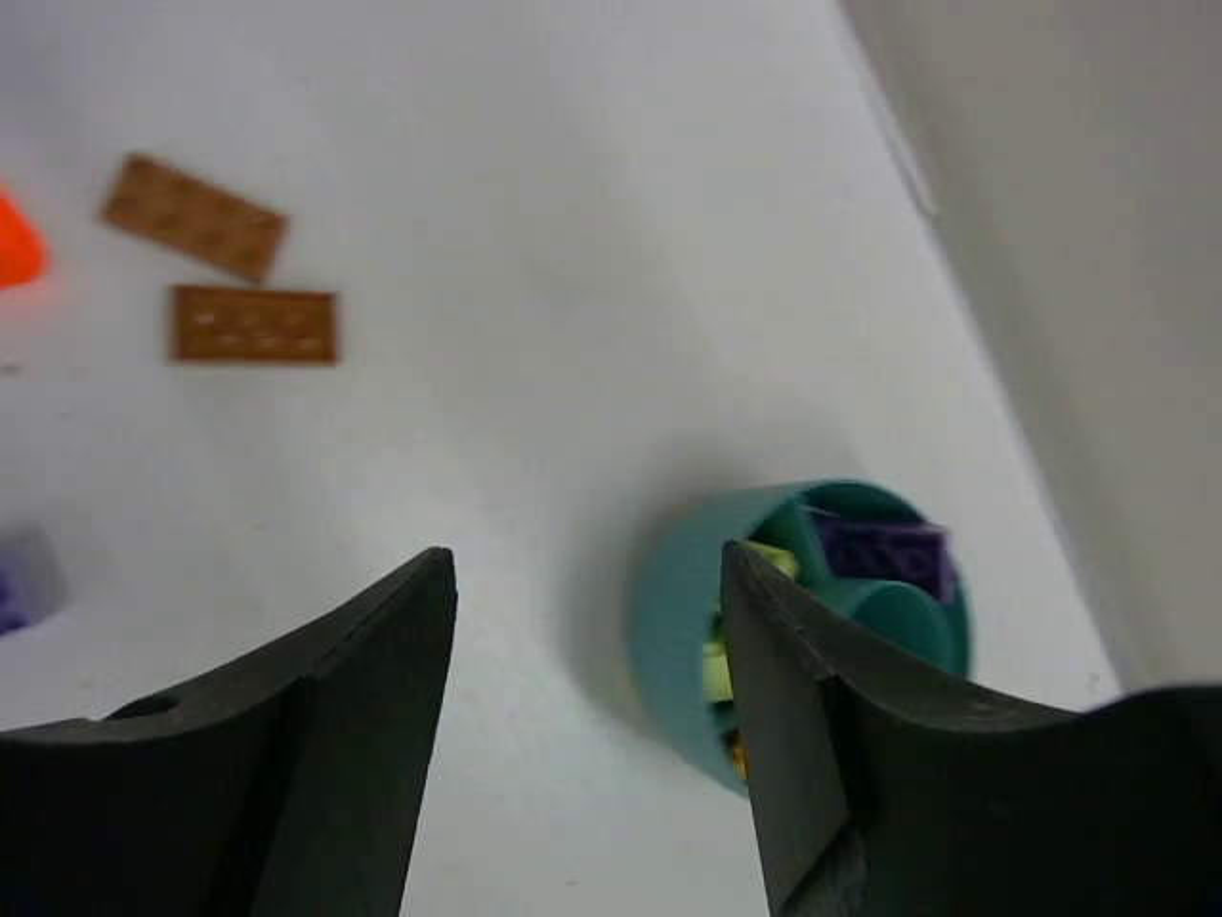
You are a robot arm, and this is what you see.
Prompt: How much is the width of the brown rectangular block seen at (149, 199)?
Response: Approx. 3.0 cm.

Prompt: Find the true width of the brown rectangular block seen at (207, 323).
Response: Approx. 3.0 cm.

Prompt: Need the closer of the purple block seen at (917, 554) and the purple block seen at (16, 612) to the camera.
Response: The purple block seen at (16, 612).

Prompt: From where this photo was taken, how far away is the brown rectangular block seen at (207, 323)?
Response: Approx. 30.9 cm.

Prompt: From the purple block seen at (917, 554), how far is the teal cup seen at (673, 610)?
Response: Approx. 11.4 cm.

